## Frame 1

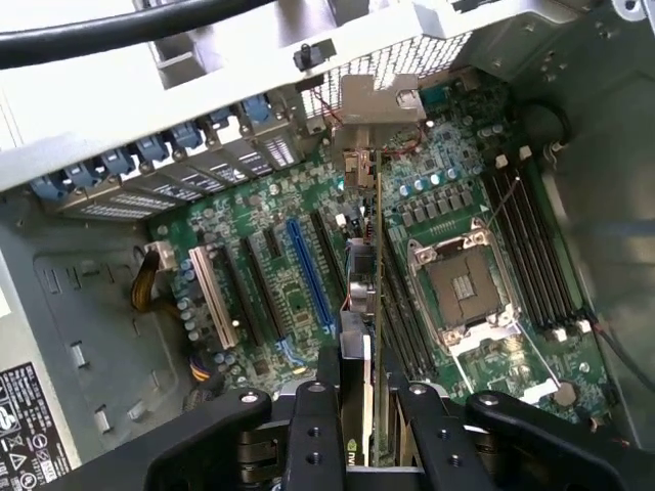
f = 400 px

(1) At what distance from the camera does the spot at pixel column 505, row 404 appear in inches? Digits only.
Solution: 3.9
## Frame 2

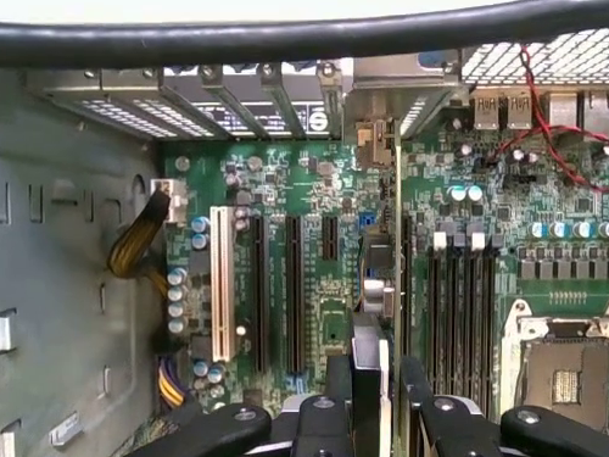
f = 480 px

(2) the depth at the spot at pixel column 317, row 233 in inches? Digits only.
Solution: 10.8
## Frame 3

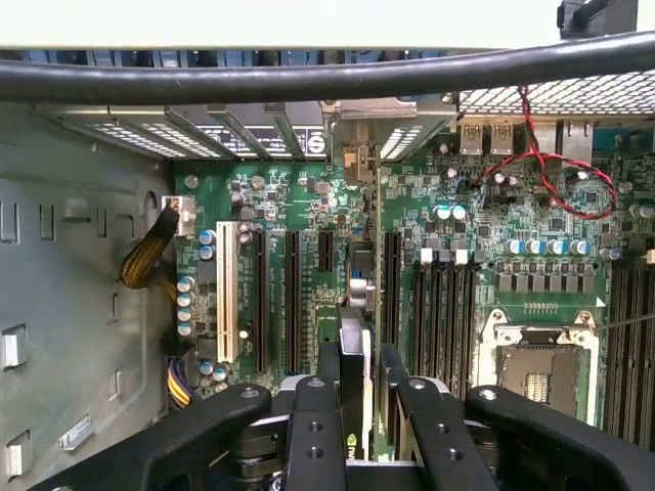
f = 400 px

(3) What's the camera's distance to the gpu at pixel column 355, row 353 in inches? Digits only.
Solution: 5.4
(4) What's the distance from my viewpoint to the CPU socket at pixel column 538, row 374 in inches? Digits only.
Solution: 10.0
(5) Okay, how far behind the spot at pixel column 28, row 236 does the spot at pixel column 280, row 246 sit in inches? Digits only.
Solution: 4.4
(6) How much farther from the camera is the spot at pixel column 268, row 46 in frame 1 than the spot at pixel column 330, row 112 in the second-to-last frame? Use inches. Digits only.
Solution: 5.4
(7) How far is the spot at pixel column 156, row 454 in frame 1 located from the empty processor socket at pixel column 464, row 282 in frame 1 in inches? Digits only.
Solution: 11.6
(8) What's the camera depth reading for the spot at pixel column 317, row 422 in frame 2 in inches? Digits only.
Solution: 4.0
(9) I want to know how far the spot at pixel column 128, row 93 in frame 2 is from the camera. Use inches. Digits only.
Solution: 6.9
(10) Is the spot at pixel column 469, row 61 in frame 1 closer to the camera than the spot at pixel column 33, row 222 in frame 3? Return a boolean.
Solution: false
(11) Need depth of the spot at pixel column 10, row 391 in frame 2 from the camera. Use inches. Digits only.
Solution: 6.5
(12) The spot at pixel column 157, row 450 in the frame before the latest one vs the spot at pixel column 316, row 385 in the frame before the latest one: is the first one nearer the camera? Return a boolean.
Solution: true
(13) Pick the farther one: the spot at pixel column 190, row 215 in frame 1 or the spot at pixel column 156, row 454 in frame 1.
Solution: spot at pixel column 190, row 215 in frame 1
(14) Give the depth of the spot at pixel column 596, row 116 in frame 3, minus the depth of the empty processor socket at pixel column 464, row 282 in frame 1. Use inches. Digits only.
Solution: -4.8
